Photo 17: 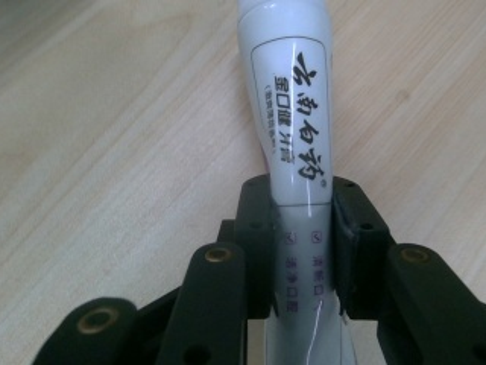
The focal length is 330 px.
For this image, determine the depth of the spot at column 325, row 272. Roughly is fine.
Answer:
approx. 86 millimeters
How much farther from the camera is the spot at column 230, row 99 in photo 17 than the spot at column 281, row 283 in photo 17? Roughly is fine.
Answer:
approx. 46 millimeters
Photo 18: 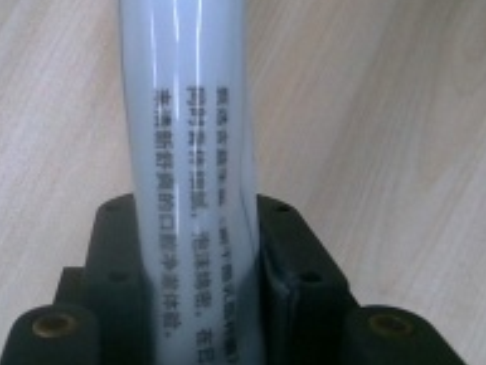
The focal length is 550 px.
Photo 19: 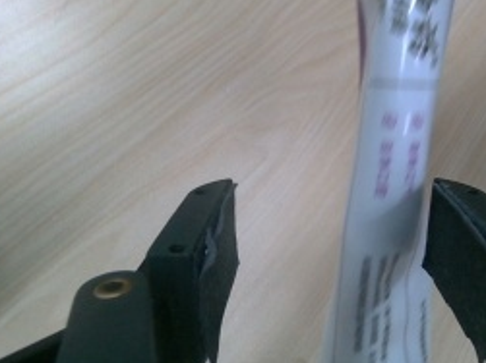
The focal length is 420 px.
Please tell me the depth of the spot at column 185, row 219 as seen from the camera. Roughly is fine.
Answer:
approx. 89 millimeters
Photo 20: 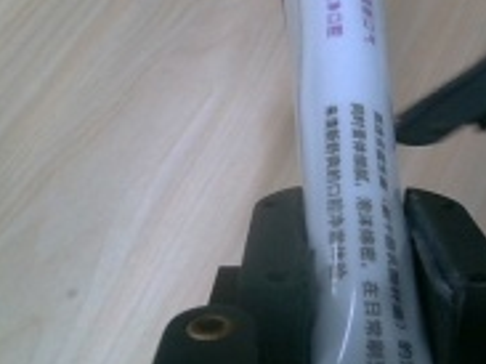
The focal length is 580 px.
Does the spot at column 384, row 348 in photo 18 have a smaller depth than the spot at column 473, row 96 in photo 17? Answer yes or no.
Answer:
yes
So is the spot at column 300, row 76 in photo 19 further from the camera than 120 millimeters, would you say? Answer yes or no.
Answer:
yes
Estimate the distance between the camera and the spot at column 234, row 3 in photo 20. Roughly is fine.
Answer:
approx. 265 millimeters
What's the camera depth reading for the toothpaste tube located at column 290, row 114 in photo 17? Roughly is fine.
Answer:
approx. 84 millimeters
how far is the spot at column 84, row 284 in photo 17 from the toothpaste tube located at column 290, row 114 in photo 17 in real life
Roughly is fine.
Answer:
approx. 95 millimeters
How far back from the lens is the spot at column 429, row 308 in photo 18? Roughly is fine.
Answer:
approx. 210 millimeters
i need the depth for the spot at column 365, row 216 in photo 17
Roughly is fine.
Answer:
approx. 78 millimeters
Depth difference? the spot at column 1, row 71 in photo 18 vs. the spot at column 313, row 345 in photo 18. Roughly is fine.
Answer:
approx. 104 millimeters
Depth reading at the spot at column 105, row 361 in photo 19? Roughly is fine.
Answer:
approx. 58 millimeters
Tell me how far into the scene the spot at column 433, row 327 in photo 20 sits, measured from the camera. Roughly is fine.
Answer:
approx. 75 millimeters
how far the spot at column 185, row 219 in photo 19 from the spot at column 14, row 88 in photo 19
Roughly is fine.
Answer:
approx. 216 millimeters
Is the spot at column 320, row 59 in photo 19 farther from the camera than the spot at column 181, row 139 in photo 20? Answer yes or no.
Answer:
yes
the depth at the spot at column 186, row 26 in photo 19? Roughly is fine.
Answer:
approx. 290 millimeters
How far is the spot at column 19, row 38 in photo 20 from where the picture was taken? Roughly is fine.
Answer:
approx. 254 millimeters
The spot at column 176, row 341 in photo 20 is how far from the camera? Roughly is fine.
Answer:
approx. 68 millimeters
